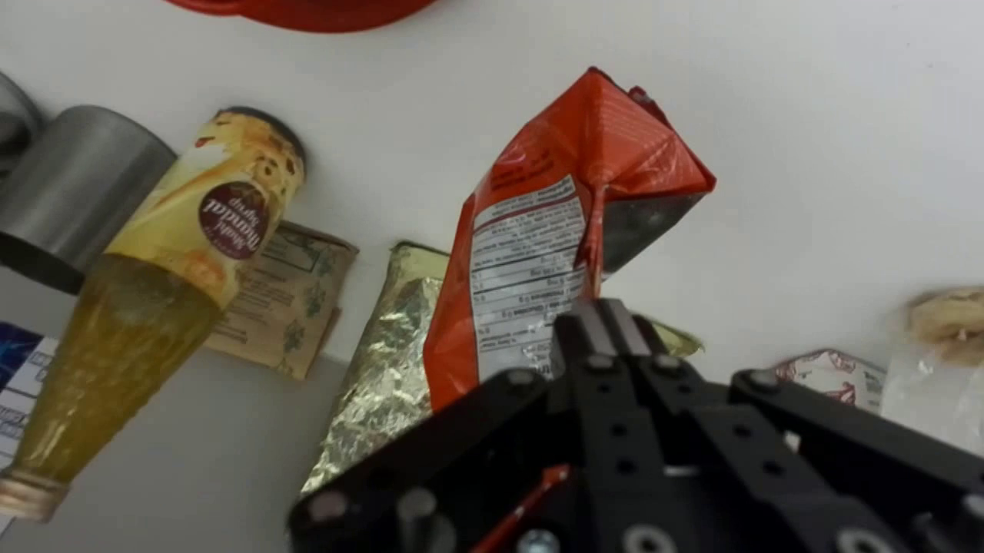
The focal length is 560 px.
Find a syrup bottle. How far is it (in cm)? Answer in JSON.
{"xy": [191, 238], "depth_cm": 34.7}
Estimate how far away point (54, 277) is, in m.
0.44
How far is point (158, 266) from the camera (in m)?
0.33
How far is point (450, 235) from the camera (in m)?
0.47
